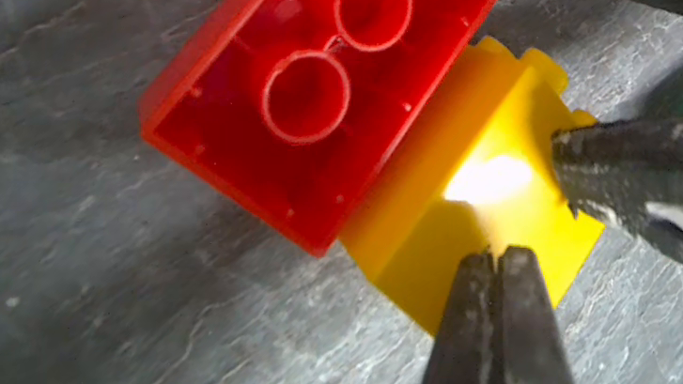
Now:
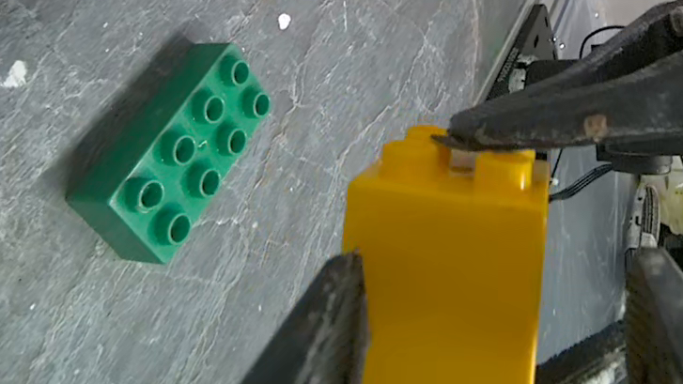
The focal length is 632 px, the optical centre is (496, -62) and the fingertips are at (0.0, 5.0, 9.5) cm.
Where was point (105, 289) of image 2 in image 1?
[644, 273]
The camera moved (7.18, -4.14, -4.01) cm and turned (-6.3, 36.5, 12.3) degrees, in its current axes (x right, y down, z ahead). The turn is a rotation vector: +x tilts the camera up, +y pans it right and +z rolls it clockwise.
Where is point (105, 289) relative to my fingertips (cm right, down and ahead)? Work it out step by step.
Same point in image 1: (644, 273)
Lens distortion: small
With the camera's turn undone = (644, 273) rotated by (6.3, -36.5, -12.3) degrees = (292, 201)
Parallax in x = 292 - 105 = 187 px
Pixels from centre = 292 - 496 = -204 px
Depth = (focal length * move right - pixels from centre * move ahead) / parallax = (632 * 7.18 - (-204) * (-4.01)) / 187 = (4537.76 - 818.04) / 187 = 3719.72 / 187 = 19.9 cm
Right of the camera ~ -12.3 cm
Down from the camera ~ 10.4 cm
From the fingertips = (right, down, depth) - fingertips = (-12.3, 10.4, 19.9) - (0.0, 5.0, 9.5) = (-12.3, 5.4, 10.4) cm
Would closing now pinch that exact spot? no
